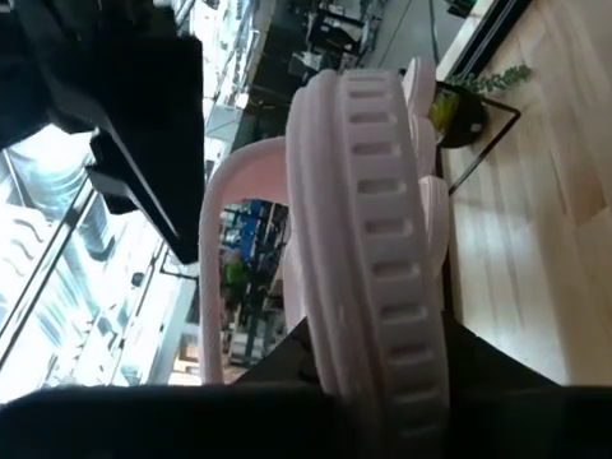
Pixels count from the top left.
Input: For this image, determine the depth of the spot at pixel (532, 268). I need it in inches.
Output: 17.5 in.
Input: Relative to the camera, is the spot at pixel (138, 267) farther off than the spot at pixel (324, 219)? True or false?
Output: True.
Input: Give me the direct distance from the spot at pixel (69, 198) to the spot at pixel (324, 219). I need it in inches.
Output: 151.8 in.
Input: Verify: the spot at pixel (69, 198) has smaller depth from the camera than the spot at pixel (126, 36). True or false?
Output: False.
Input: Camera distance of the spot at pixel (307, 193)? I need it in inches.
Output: 2.7 in.
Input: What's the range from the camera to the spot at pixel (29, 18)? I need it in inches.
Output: 6.7 in.
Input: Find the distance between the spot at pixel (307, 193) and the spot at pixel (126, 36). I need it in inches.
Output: 4.7 in.
